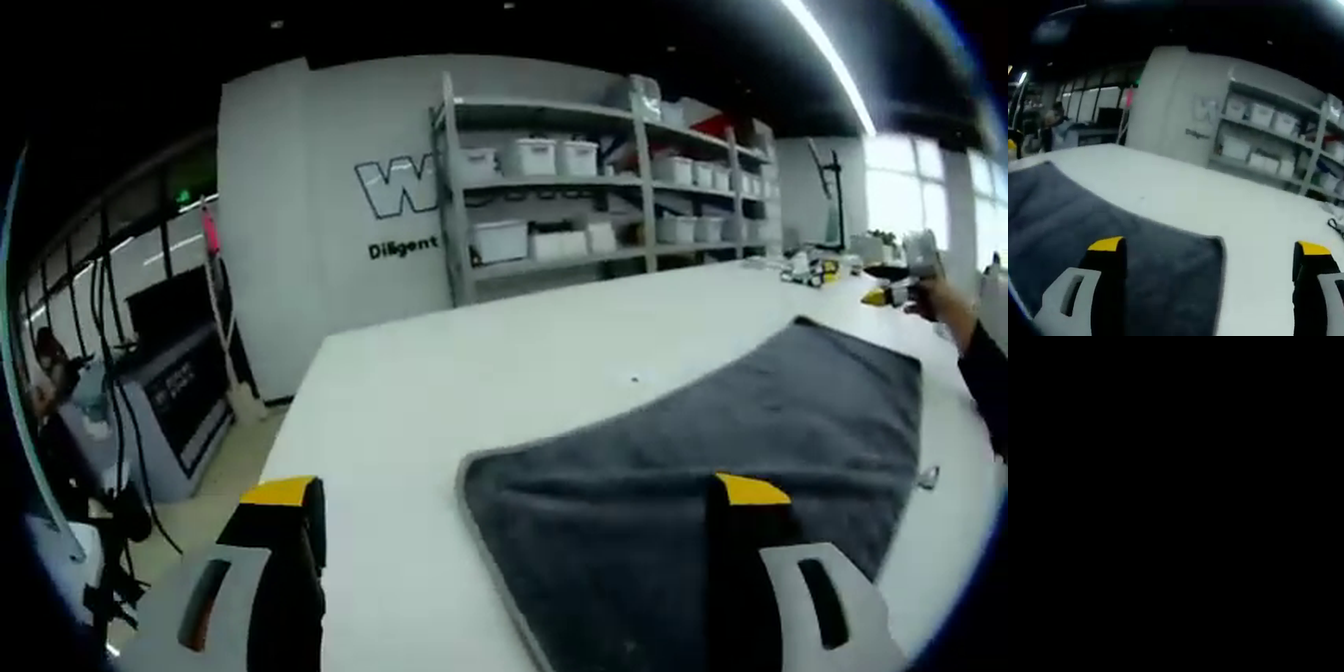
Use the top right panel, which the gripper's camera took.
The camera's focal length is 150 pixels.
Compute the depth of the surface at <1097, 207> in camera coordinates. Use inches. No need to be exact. approx. 12 in
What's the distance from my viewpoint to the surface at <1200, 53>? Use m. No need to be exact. approx. 2.25 m
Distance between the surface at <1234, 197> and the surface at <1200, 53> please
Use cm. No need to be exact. approx. 292 cm
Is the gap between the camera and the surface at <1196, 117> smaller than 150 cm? no
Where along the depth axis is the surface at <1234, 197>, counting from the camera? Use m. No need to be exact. approx. 0.54 m
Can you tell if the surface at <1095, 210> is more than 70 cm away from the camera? no
